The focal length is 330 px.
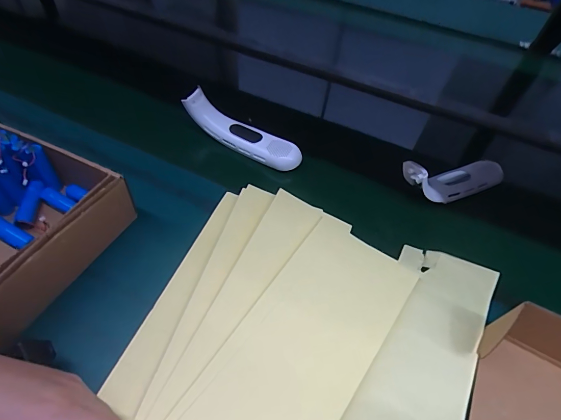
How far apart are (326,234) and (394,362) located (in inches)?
6.37

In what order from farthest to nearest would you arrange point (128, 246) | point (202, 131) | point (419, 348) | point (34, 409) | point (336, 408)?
point (202, 131)
point (128, 246)
point (419, 348)
point (336, 408)
point (34, 409)

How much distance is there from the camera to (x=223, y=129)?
0.539 metres

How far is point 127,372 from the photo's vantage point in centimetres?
31.1

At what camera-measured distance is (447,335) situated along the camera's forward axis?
35.9 cm

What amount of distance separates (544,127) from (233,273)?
1.026m

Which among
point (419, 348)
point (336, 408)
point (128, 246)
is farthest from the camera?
point (128, 246)

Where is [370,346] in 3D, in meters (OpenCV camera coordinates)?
(0.092, 0.140, 0.343)

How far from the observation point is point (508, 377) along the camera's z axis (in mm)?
338

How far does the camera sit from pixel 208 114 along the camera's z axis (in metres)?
0.537

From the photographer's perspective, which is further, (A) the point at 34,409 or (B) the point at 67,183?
(B) the point at 67,183

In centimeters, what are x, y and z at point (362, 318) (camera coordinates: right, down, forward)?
(8.9, 11.8, 36.2)

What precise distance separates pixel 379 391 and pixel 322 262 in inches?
5.64

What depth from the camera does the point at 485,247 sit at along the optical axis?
0.488 m

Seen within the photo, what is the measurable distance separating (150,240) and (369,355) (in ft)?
0.919

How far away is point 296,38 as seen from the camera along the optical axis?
4.040 ft

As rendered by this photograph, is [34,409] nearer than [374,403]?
Yes

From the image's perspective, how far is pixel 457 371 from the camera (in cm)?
33.7

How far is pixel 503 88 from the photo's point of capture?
0.991 m

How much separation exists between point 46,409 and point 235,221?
259 mm

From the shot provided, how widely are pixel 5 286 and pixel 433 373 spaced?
1.339 ft

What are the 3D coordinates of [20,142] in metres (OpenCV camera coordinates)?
(-0.316, -0.082, 0.407)

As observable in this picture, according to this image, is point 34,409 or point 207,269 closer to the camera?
point 34,409
